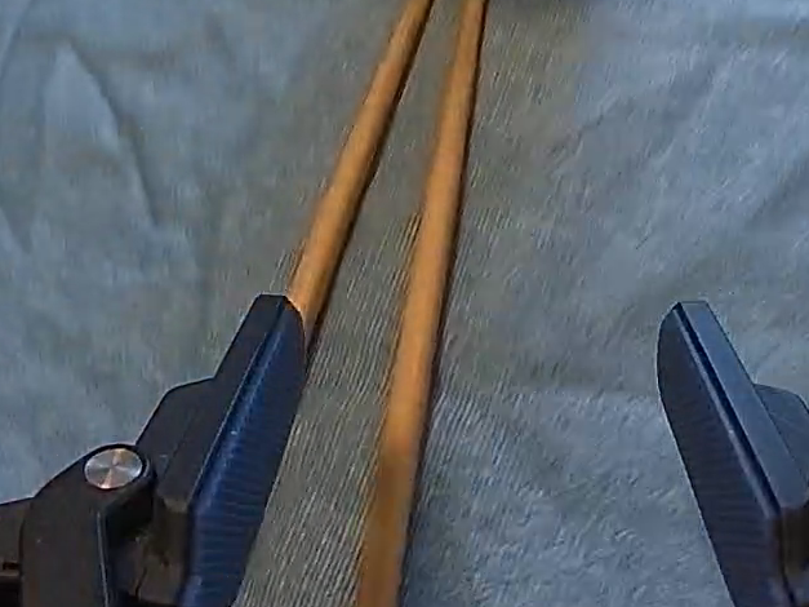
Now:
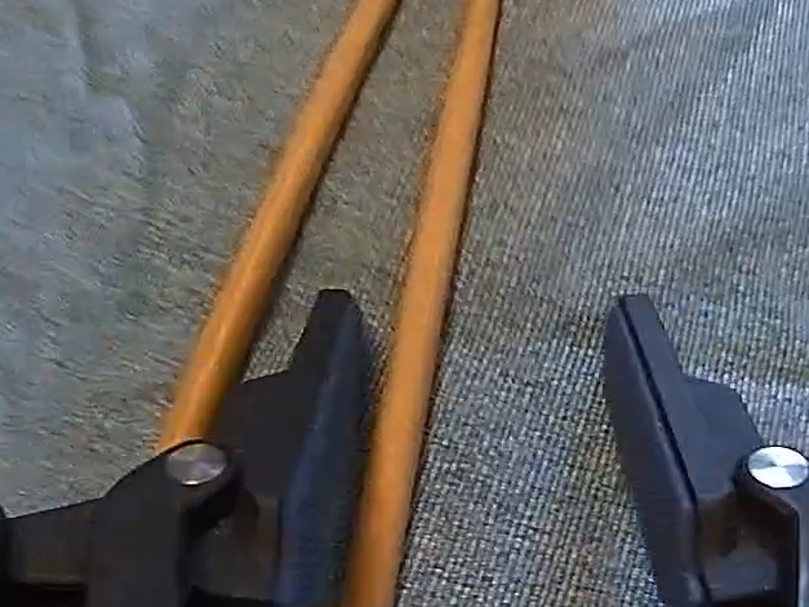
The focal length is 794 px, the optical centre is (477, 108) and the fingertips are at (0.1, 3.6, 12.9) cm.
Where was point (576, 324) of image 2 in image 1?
[541, 372]
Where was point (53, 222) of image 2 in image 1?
[132, 331]
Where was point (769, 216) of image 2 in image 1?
[701, 266]
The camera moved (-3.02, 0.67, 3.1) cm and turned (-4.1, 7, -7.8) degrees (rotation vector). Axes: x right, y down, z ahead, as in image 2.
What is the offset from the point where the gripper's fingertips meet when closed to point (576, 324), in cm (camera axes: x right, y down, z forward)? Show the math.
Match in image 1: (541, 372)
Lens distortion: small
Without the rotation = (541, 372) rotated by (4.1, -7, 7.8) degrees = (412, 310)
Parallax in x = 412 - 576 = -164 px
Pixels from centre = 412 - 477 = -65 px
Depth = (focal length * move right - pixels from centre * move ahead) / parallax = (794 * (-3.02) - (-65) * 3.1) / (-164) = (-2397.88 - (-201.5)) / (-164) = -2196.38 / (-164) = 13.4 cm
Right of the camera: about 1.7 cm
Down from the camera: about 3.8 cm
Offset = (right, down, depth) - fingertips = (1.7, 3.8, 13.4) - (0.1, 3.6, 12.9) = (1.6, 0.2, 0.5) cm
Would the fingertips close on that exact spot? yes
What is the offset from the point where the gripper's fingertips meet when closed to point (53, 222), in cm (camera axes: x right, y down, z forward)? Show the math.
Match in image 1: (132, 331)
Lens distortion: large, but it mostly cancels out here
Without the rotation = (132, 331) rotated by (4.1, -7, 7.8) degrees = (-9, 226)
Parallax in x = -9 - 53 = -62 px
Pixels from centre = -9 - 477 = -486 px
Depth = (focal length * move right - pixels from centre * move ahead) / parallax = (794 * (-3.02) - (-486) * 3.1) / (-62) = (-2397.88 - (-1506.6)) / (-62) = -891.28 / (-62) = 14.4 cm
Right of the camera: about -8.6 cm
Down from the camera: about 2.3 cm
Offset = (right, down, depth) - fingertips = (-8.6, 2.3, 14.4) - (0.1, 3.6, 12.9) = (-8.7, -1.3, 1.5) cm
Would the fingertips close on that exact spot? no
